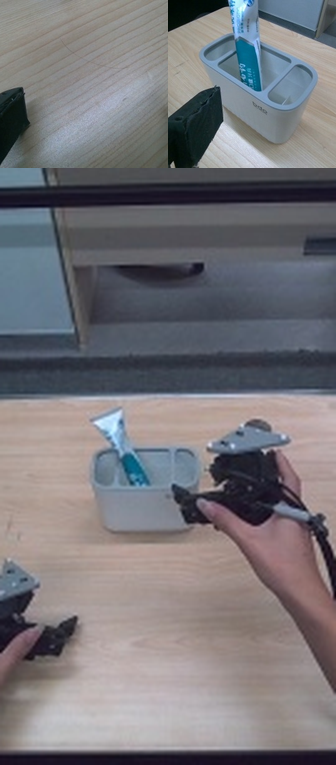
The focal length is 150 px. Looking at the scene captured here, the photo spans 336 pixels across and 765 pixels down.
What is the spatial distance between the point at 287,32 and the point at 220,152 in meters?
0.355

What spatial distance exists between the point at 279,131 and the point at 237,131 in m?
0.088

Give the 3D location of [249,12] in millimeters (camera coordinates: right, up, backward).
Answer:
(-2, 84, -181)

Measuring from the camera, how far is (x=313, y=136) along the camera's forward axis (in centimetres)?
23.3

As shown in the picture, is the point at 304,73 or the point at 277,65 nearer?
the point at 304,73

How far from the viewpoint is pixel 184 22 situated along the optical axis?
1.534 metres

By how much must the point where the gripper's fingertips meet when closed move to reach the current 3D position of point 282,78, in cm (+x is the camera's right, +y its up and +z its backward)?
(1.0, 1.3, -6.1)

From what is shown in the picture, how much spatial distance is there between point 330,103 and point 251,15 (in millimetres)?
207

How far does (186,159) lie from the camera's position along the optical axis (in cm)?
6.5

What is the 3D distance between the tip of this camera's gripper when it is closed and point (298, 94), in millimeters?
117

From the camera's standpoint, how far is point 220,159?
0.227 meters

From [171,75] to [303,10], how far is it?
1377mm

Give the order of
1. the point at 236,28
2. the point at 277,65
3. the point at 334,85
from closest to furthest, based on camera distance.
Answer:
the point at 236,28 < the point at 277,65 < the point at 334,85

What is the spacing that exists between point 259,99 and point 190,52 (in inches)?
11.87

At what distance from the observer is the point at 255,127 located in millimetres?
231

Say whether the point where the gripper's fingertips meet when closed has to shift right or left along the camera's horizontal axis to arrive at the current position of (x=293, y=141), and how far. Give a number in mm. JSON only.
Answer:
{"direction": "right", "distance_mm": 40}

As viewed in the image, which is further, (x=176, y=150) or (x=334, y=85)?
(x=334, y=85)

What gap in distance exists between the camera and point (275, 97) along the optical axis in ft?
0.871

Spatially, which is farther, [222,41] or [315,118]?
[315,118]

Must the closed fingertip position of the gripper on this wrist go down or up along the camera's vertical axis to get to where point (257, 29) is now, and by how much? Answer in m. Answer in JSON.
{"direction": "up", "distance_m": 0.079}

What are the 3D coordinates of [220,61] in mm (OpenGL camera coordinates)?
(-38, 28, -198)

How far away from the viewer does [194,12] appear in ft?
5.060

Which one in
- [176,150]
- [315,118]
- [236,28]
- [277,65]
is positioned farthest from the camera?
[315,118]

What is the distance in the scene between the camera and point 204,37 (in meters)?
0.438

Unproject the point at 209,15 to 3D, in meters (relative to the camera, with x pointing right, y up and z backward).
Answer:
(-0.140, 0.228, -0.525)

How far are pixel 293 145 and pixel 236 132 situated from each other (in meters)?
0.091

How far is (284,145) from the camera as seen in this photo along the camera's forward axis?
23.0cm
